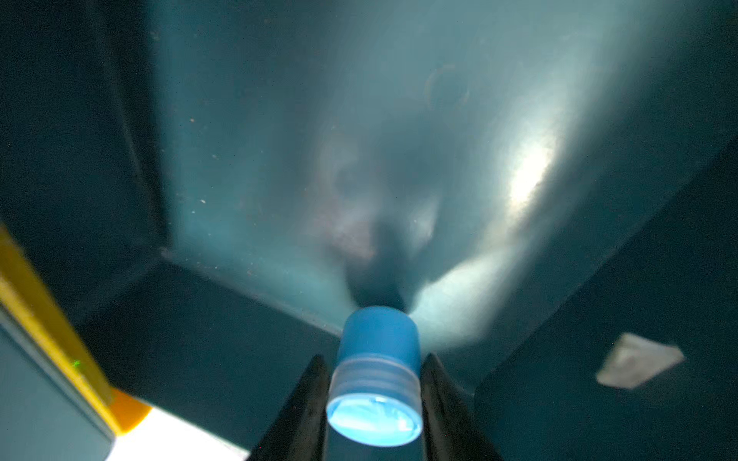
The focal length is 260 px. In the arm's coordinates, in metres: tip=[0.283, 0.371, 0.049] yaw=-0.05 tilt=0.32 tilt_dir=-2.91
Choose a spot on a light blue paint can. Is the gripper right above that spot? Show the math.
Light blue paint can: at (377, 375)
Spot straight below the gripper: (371, 372)
Error right in the image ≈ 0.004 m
Error up in the image ≈ 0.014 m
Image right, in the arm's axes = (cos(yaw), sin(yaw)) = (cos(-0.05), sin(-0.05)) = (0.999, -0.050)
Image up, in the arm's axes = (-sin(yaw), cos(yaw)) = (0.050, 0.999)
Move = error right * image right + error up * image up = 0.004 * (0.999, -0.050) + 0.014 * (0.050, 0.999) = (0.005, 0.014) m
Target = tip + move = (0.283, 0.371) + (0.005, 0.014) = (0.288, 0.385) m
Distance to move = sqrt(0.005^2 + 0.014^2) = 0.015 m
Lined up (within 0.02 m)? 0.015 < 0.02, so yes
